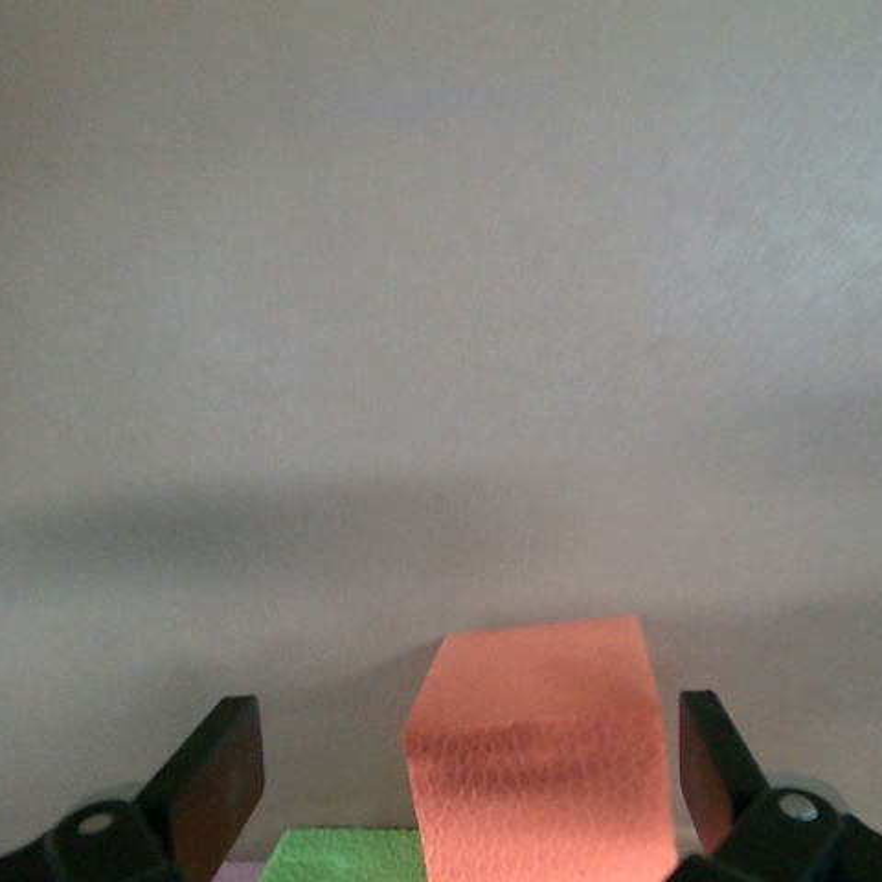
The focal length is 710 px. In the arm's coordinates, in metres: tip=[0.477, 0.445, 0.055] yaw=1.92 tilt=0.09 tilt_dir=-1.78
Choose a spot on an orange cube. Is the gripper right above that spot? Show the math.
Orange cube: pixel (537, 752)
Where the gripper would land: (475, 691)
Error right in the picture ≈ 0.015 m
Error up in the picture ≈ -0.010 m
Picture right, in the arm's axes = (cos(yaw), sin(yaw)) = (cos(1.92), sin(1.92)) = (-0.342, 0.940)
Picture up, in the arm's axes = (-sin(yaw), cos(yaw)) = (-0.940, -0.342)
Move = error right · picture right + error up · picture up = 0.015 · (-0.342, 0.940) + (-0.010) · (-0.940, -0.342) = (0.004, 0.018) m
Goal = tip + move = (0.477, 0.445) + (0.004, 0.018) = (0.481, 0.463) m
Length of the move = √(0.004² + 0.018²) = 0.018 m
Lined up (within 0.02 m)? 0.018 < 0.02, so yes
